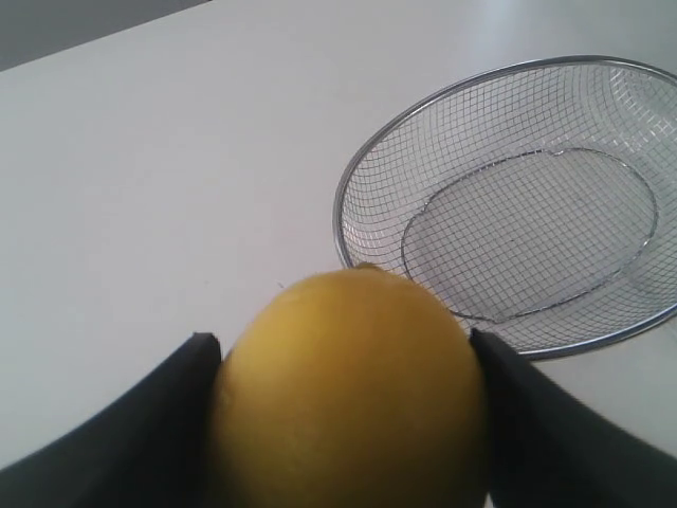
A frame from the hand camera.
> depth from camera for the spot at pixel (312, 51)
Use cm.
54.1 centimeters
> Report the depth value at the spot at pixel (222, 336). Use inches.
14.9 inches
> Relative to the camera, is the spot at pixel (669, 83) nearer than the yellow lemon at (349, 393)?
no
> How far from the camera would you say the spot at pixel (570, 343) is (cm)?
30.5 centimeters
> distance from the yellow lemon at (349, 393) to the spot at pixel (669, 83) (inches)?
16.4 inches
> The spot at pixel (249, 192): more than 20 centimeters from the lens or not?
yes
